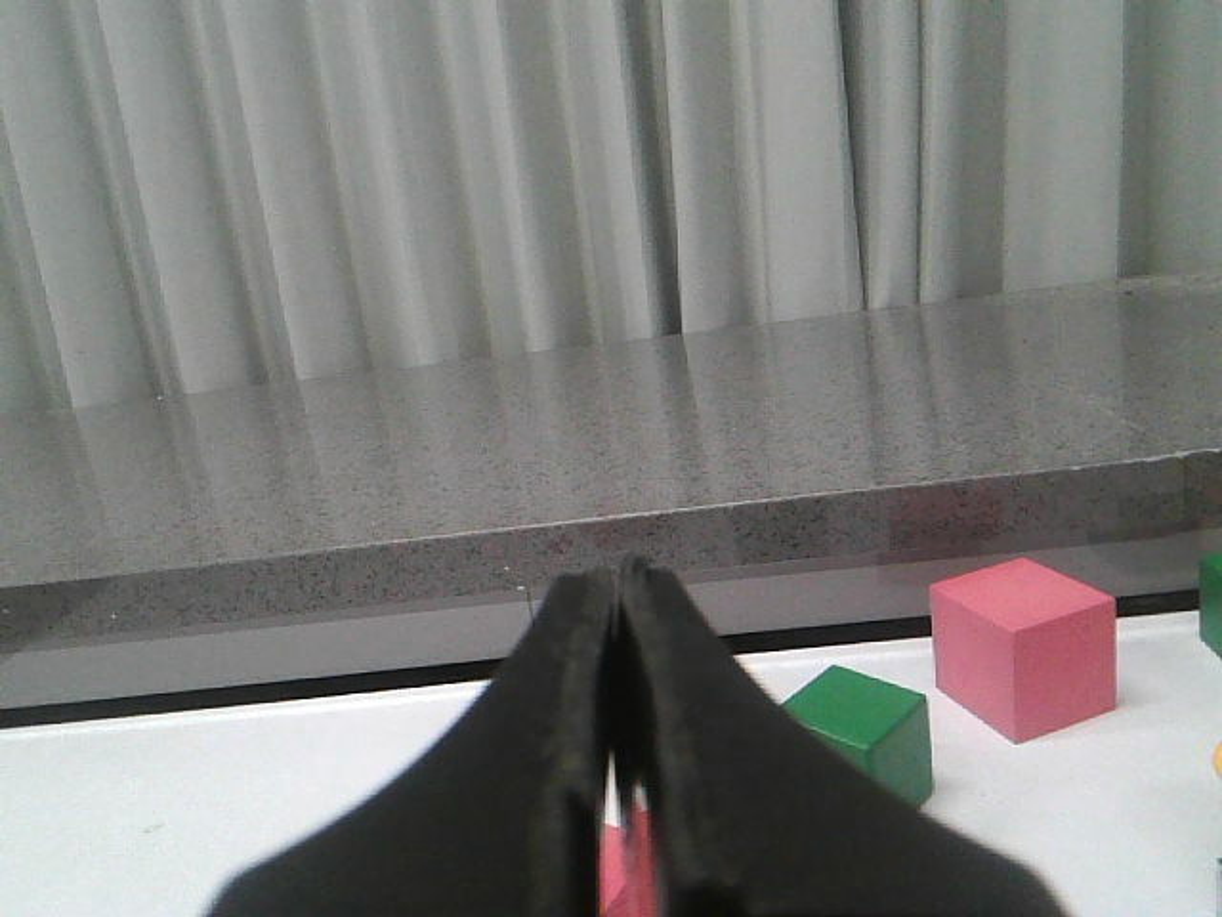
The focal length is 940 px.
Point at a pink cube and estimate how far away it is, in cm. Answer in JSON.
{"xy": [1024, 635], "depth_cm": 43.5}
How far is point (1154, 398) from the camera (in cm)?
61.0
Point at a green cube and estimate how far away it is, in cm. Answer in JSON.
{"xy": [875, 721], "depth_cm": 39.8}
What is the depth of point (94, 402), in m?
1.184
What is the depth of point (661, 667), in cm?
8.7
